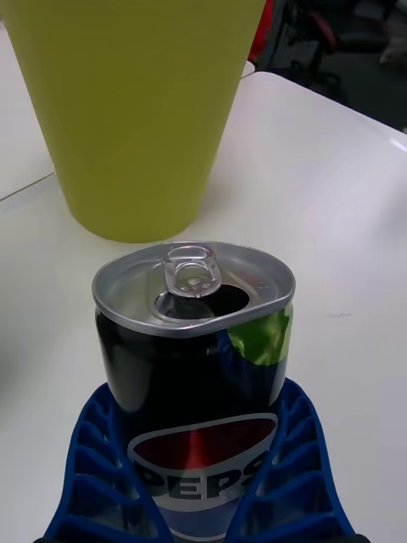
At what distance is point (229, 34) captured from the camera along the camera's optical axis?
8.42 inches

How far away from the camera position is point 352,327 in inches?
13.37

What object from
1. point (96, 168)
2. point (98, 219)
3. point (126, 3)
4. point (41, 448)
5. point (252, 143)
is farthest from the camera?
point (252, 143)

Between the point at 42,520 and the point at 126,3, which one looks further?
the point at 42,520

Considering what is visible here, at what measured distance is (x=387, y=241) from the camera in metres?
0.43

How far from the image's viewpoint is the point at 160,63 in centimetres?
20.9

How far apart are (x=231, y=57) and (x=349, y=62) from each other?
2835 millimetres

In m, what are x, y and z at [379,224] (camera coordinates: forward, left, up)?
(0.444, -0.238, 0.066)

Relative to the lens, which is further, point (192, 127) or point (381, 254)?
point (381, 254)

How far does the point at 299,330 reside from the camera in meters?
0.33

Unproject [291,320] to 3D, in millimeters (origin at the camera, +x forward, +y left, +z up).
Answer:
(329, -88, -46)

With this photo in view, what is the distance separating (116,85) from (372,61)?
10.057ft

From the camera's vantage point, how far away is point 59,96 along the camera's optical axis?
234 mm

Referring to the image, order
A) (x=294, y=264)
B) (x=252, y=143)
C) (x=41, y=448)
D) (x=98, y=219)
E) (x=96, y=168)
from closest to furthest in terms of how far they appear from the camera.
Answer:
(x=41, y=448) → (x=96, y=168) → (x=98, y=219) → (x=294, y=264) → (x=252, y=143)

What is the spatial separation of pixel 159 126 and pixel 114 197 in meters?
0.09

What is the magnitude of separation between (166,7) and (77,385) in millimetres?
264

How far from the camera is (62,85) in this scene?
0.23m

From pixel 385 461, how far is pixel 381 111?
2364mm

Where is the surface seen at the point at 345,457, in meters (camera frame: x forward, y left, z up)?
(0.265, -0.115, -0.148)

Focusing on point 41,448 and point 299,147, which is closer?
point 41,448

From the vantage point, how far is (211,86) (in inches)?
9.51

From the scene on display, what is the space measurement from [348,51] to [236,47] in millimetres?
1968

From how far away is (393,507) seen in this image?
250mm
